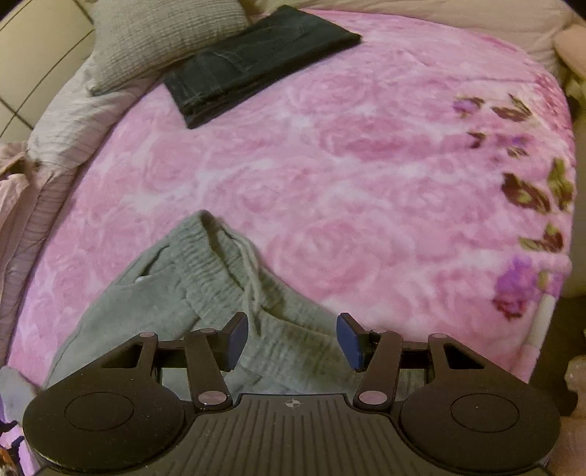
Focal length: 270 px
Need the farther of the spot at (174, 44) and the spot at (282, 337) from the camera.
the spot at (174, 44)

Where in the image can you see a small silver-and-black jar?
This photo doesn't show any small silver-and-black jar.

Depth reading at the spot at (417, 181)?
9 in

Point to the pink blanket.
(366, 164)

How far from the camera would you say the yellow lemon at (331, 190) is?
I don't see any yellow lemon in this image.

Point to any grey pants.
(205, 293)

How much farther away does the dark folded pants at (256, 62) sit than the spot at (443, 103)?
4 in

